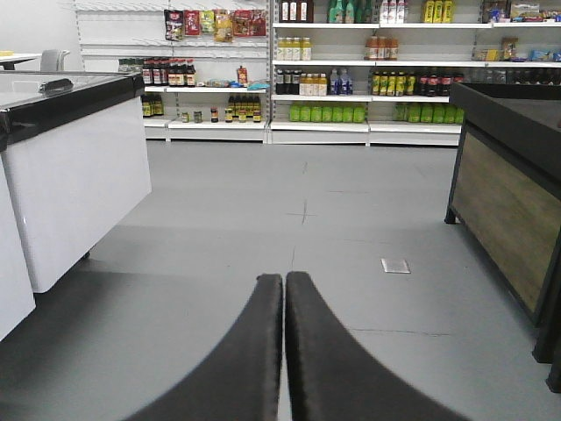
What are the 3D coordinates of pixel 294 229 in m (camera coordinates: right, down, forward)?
(0.096, 0.179, 2.360)

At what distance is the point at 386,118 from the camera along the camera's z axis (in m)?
4.205

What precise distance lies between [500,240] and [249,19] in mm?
3105

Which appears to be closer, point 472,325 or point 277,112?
point 472,325

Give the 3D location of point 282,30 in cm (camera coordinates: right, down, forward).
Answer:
(5.1, -154.1, 404.4)

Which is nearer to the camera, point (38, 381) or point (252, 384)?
point (252, 384)

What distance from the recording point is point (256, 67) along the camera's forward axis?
13.766 feet

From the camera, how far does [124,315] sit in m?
1.665

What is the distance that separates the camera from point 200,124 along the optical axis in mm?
4089

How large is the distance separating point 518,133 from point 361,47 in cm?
284.6

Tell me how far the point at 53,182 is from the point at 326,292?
1.101 meters

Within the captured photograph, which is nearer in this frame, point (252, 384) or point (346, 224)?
point (252, 384)

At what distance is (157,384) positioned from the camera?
53.12 inches

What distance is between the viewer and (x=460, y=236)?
2.296 metres

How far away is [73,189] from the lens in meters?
1.350

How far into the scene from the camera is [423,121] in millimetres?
4076

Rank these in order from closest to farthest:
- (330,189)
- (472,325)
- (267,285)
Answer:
1. (267,285)
2. (472,325)
3. (330,189)

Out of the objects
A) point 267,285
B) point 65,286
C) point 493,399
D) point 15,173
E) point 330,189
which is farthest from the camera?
point 330,189

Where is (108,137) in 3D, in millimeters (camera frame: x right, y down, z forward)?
(-595, -209, 1542)

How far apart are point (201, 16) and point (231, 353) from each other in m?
4.349

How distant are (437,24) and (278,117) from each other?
1.619 m

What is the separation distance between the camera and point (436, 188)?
2967 millimetres

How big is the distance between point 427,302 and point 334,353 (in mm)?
1821
